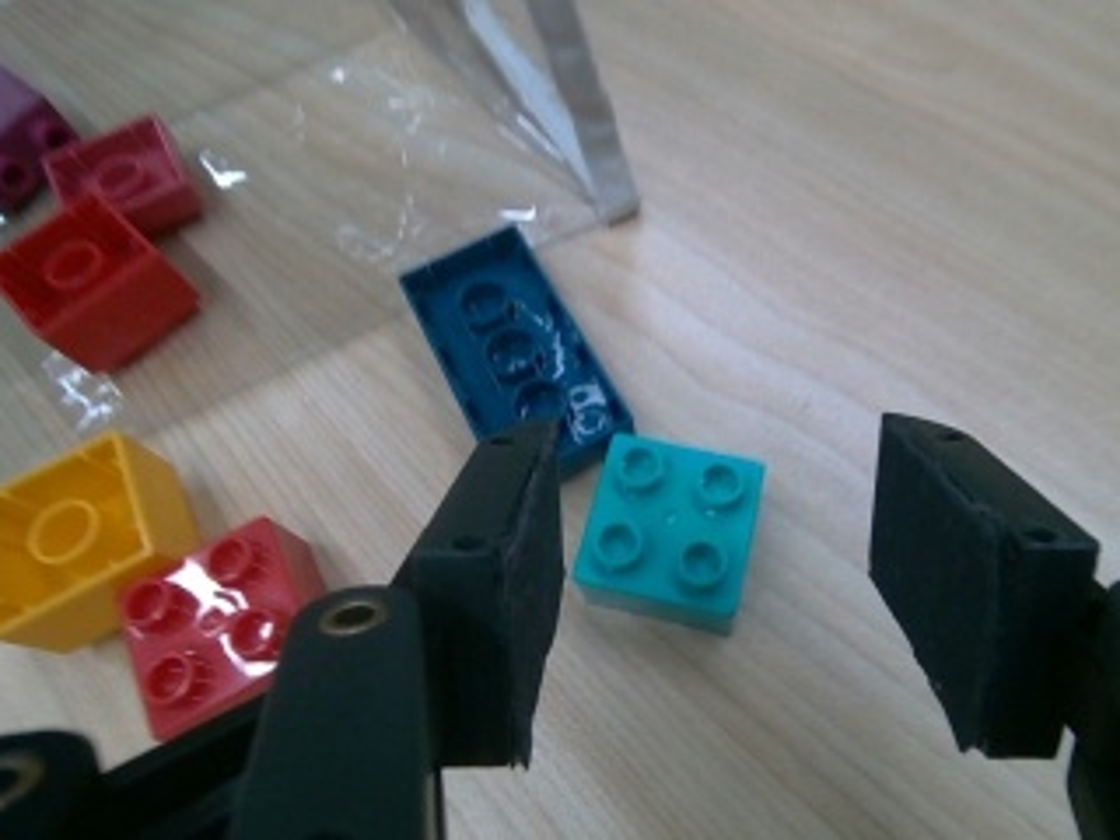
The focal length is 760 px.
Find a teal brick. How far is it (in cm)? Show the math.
Pixel: (670, 530)
Opposite edges: (590, 510), (750, 550)
Size in the image = √((750 - 590)² + (550 - 510)²) = 165 px
Physical size ≈ 3.1 cm
Depth = focal length · physical size / size in the image = 760 · 3.1 / 165 = 14.3 cm
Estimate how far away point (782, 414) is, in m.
0.176
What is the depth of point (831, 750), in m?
0.144
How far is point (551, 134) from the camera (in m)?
0.215
